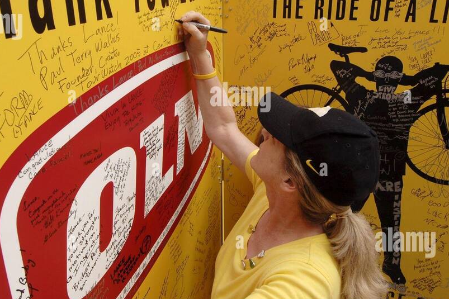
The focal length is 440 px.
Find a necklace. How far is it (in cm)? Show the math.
Position in the image: (260, 255)
Endpoints: (249, 268), (261, 214)
Span in the image = √((261 - 249)² + (268 - 214)²) = 55 px
Physical span ≈ 12.3 cm
Depth = focal length × physical span / span in the image = 440 × 12.3 / 55 = 98.4 cm
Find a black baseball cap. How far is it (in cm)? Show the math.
Position in the image: (326, 147)
Endpoints: (264, 96), (374, 188)
Span in the image = √((374 - 264)² + (188 - 96)²) = 143 px
Physical span ≈ 28.3 cm
Depth = focal length × physical span / span in the image = 440 × 28.3 / 143 = 87.1 cm
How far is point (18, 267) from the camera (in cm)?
62.4
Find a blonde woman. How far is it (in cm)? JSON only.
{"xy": [289, 214], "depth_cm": 95.6}
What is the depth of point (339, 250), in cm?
89.5
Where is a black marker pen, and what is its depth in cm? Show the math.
Position in the image: (204, 26)
Endpoints: (175, 19), (227, 31)
Span in the image = √((227 - 175)² + (31 - 19)²) = 53 px
Physical span ≈ 12.8 cm
Depth = focal length × physical span / span in the image = 440 × 12.8 / 53 = 106.3 cm
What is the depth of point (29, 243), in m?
0.639
